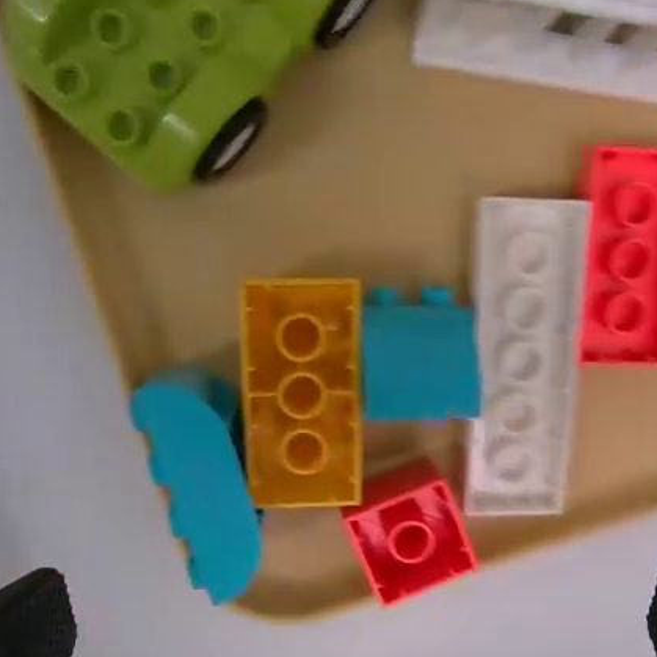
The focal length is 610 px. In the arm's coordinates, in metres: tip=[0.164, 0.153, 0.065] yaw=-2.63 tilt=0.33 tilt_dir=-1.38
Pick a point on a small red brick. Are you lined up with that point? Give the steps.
Small red brick: pixel (410, 535)
Spot straight below the gripper: (331, 455)
Gap right in the picture ~ 0.024 m
Gap up in the picture ~ -0.027 m
Picture right, in the arm's axes = (cos(yaw), sin(yaw)) = (cos(-2.63), sin(-2.63)) = (-0.872, -0.490)
Picture up, in the arm's axes = (-sin(yaw), cos(yaw)) = (0.490, -0.872)
Move = gap right * picture right + gap up * picture up = 0.024 * (-0.872, -0.490) + (-0.027) * (0.490, -0.872) = (-0.034, 0.012) m
Target = tip + move = (0.164, 0.153) + (-0.034, 0.012) = (0.130, 0.165) m
Distance to move = sqrt((-0.034)**2 + 0.012**2) = 0.036 m
Lined up (within 0.02 m)? 0.036 >= 0.02, so no
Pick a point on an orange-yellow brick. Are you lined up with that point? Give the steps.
Orange-yellow brick: pixel (261, 325)
Spot straight below the gripper: (331, 455)
Gap right in the picture ~ -0.019 m
Gap up in the picture ~ 0.038 m
Picture right, in the arm's axes = (cos(yaw), sin(yaw)) = (cos(-2.63), sin(-2.63)) = (-0.872, -0.490)
Picture up, in the arm's axes = (-sin(yaw), cos(yaw)) = (0.490, -0.872)
Move = gap right * picture right + gap up * picture up = -0.019 * (-0.872, -0.490) + 0.038 * (0.490, -0.872) = (0.035, -0.024) m
Target = tip + move = (0.164, 0.153) + (0.035, -0.024) = (0.199, 0.129) m
Distance to move = sqrt(0.035**2 + (-0.024)**2) = 0.042 m
Lined up (within 0.02 m)? 0.042 >= 0.02, so no
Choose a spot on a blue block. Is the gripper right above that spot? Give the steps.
Blue block: pixel (421, 362)
Spot straight below the gripper: (331, 455)
Gap right in the picture ~ 0.024 m
Gap up in the picture ~ 0.028 m
Picture right, in the arm's axes = (cos(yaw), sin(yaw)) = (cos(-2.63), sin(-2.63)) = (-0.872, -0.490)
Picture up, in the arm's axes = (-sin(yaw), cos(yaw)) = (0.490, -0.872)
Move = gap right * picture right + gap up * picture up = 0.024 * (-0.872, -0.490) + 0.028 * (0.490, -0.872) = (-0.007, -0.036) m
Target = tip + move = (0.164, 0.153) + (-0.007, -0.036) = (0.157, 0.117) m
Distance to move = sqrt((-0.007)**2 + (-0.036)**2) = 0.037 m
Lined up (within 0.02 m)? 0.037 >= 0.02, so no
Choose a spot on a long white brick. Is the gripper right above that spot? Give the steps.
Long white brick: pixel (522, 355)
Spot straight below the gripper: (331, 455)
Gap right in the picture ~ 0.059 m
Gap up in the picture ~ 0.027 m
Picture right, in the arm's axes = (cos(yaw), sin(yaw)) = (cos(-2.63), sin(-2.63)) = (-0.872, -0.490)
Picture up, in the arm's axes = (-sin(yaw), cos(yaw)) = (0.490, -0.872)
Move = gap right * picture right + gap up * picture up = 0.059 * (-0.872, -0.490) + 0.027 * (0.490, -0.872) = (-0.038, -0.052) m
Target = tip + move = (0.164, 0.153) + (-0.038, -0.052) = (0.126, 0.101) m
Distance to move = sqrt((-0.038)**2 + (-0.052)**2) = 0.064 m
Lined up (within 0.02 m)? 0.064 >= 0.02, so no
